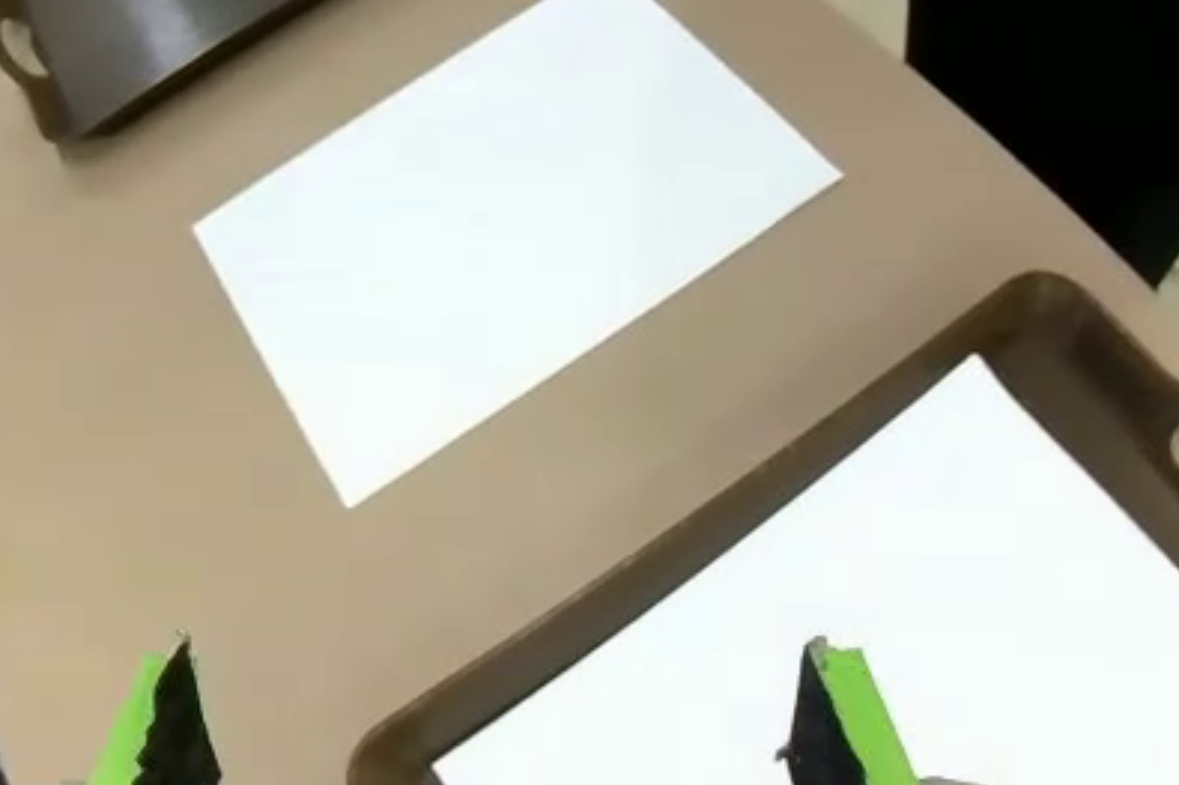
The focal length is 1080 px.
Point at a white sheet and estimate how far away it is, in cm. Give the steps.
Location: (473, 234)
Opposite edges: (270, 367), (724, 69)
Size in pixels = sqrt((724 - 270)^2 + (367 - 69)^2) = 543 px
Real size ≈ 29.3 cm
Depth = focal length * real size / size in pixels = 1080 * 29.3 / 543 = 58.3 cm
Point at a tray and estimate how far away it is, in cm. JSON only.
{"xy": [1043, 332], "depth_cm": 44.9}
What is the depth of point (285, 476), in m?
0.52
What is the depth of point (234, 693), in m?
0.47
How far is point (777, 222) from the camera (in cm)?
52.1
